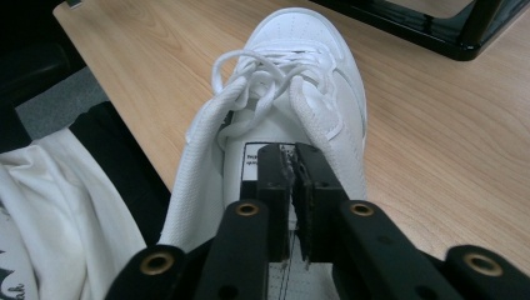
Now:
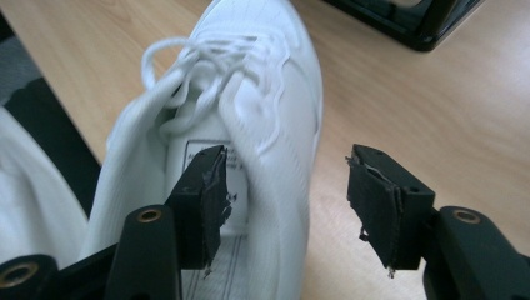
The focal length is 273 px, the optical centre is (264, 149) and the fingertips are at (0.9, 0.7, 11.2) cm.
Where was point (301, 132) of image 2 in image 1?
[355, 131]
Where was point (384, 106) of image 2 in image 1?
[428, 114]
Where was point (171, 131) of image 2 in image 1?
[229, 136]
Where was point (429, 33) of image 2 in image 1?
[470, 42]
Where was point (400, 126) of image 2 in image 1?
[446, 132]
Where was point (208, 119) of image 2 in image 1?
[263, 122]
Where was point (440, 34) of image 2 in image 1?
[482, 42]
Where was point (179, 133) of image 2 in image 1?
[236, 136]
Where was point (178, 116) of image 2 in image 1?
[234, 122]
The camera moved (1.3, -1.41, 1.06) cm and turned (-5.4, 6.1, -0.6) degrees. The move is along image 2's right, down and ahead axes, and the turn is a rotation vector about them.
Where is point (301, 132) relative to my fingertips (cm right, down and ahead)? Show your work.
Match in image 1: (355, 131)
Lens distortion: small
Corrected for the turn = (355, 131) rotated by (5.4, -6.1, 0.6) degrees = (325, 107)
Disparity in y = 107 - 132 = -25 px
Pixels from centre = 107 - 149 = -42 px
Depth = (focal length * move down - pixels from centre * move ahead) / disparity = (273 * (-1.41) - (-42) * 1.06) / (-25) = (-384.93 - (-44.52)) / (-25) = -340.41 / (-25) = 13.6 cm
Right of the camera = (x - centre x) * depth / focal length = (301 - 264) * 13.6 / 273 = 1.8 cm
Down from the camera = (y - centre y) * depth / focal length = (132 - 149) * 13.6 / 273 = -0.8 cm
Offset = (right, down, depth) - fingertips = (1.8, -0.8, 13.6) - (0.9, 0.7, 11.2) = (0.9, -1.5, 2.4) cm
If I closed now, would that point be between the fingertips? no
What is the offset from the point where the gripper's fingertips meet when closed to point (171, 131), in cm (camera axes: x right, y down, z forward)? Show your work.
Match in image 1: (229, 136)
Lens distortion: small
Corrected for the turn = (229, 136) rotated by (5.4, -6.1, 0.6) degrees = (199, 109)
Disparity in x = 199 - 171 = 28 px
Pixels from centre = 199 - 264 = -65 px
Depth = (focal length * move right - pixels from centre * move ahead) / disparity = (273 * 1.3 - (-65) * 1.06) / 28 = (354.9 - (-68.9)) / 28 = 423.8 / 28 = 15.1 cm
Right of the camera = (x - centre x) * depth / focal length = (171 - 264) * 15.1 / 273 = -5.1 cm
Down from the camera = (y - centre y) * depth / focal length = (131 - 149) * 15.1 / 273 = -1.0 cm
Offset = (right, down, depth) - fingertips = (-5.1, -1.0, 15.1) - (0.9, 0.7, 11.2) = (-6.0, -1.7, 3.9) cm
If I closed now, would that point be between the fingertips? no
